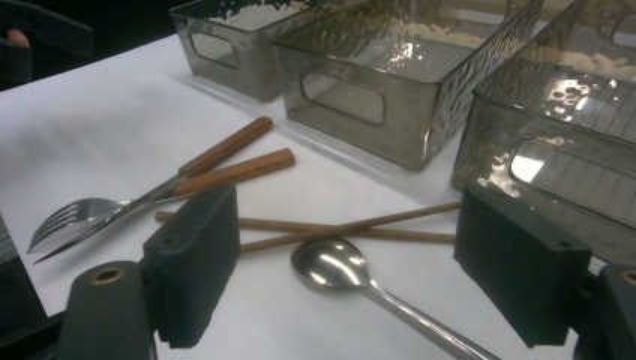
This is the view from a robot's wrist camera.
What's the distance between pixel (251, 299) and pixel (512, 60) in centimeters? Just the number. 23.0
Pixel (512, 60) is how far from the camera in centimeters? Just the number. 21.9
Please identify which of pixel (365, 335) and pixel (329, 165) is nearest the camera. pixel (365, 335)
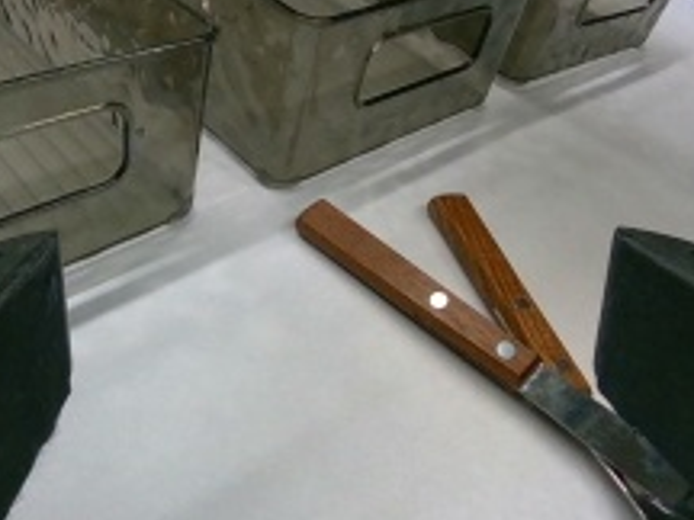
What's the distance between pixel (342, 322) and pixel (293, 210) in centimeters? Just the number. 5.8
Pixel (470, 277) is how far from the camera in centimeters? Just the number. 26.7
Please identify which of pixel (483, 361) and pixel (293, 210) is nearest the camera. pixel (483, 361)
